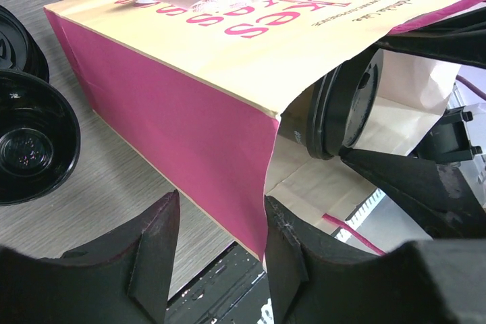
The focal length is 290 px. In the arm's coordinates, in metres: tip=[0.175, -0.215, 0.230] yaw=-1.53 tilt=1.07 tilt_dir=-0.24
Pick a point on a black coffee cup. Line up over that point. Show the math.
Black coffee cup: pixel (10, 138)
Where the gripper would land: (219, 198)
Error right in the image ≈ -0.125 m
Error up in the image ≈ 0.055 m
Image right, in the arm's axes = (cos(yaw), sin(yaw)) = (cos(-1.53), sin(-1.53)) = (0.041, -0.999)
Image up, in the arm's axes = (-sin(yaw), cos(yaw)) = (0.999, 0.041)
Move = error right × image right + error up × image up = -0.125 × (0.041, -0.999) + 0.055 × (0.999, 0.041) = (0.050, 0.127) m
Goal = tip + move = (0.175, -0.215) + (0.050, 0.127) = (0.225, -0.088) m
Length of the move = √(0.050² + 0.127²) = 0.136 m
Already lined up (within 0.02 m)? 0.136 ≥ 0.02, so no
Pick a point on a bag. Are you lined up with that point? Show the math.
Bag: pixel (193, 77)
Where the gripper would land: (219, 198)
Error right in the image ≈ -0.025 m
Error up in the image ≈ 0.049 m
Image right, in the arm's axes = (cos(yaw), sin(yaw)) = (cos(-1.53), sin(-1.53)) = (0.041, -0.999)
Image up, in the arm's axes = (-sin(yaw), cos(yaw)) = (0.999, 0.041)
Move = error right × image right + error up × image up = -0.025 × (0.041, -0.999) + 0.049 × (0.999, 0.041) = (0.048, 0.027) m
Goal = tip + move = (0.175, -0.215) + (0.048, 0.027) = (0.223, -0.188) m
Length of the move = √(0.048² + 0.027²) = 0.055 m
Lined up (within 0.02 m)? 0.055 ≥ 0.02, so no
